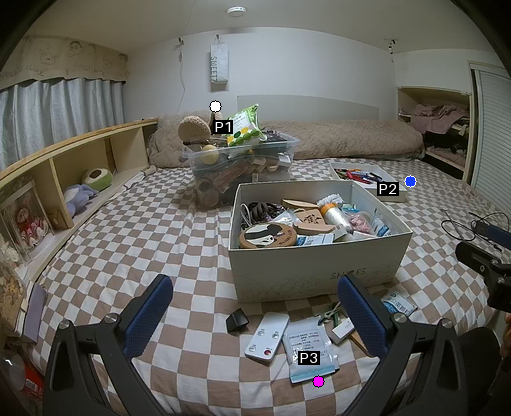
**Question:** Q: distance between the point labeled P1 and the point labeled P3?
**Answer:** 1462 mm

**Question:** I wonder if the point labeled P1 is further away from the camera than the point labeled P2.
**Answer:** Yes

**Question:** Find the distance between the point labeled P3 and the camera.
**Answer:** 173 mm

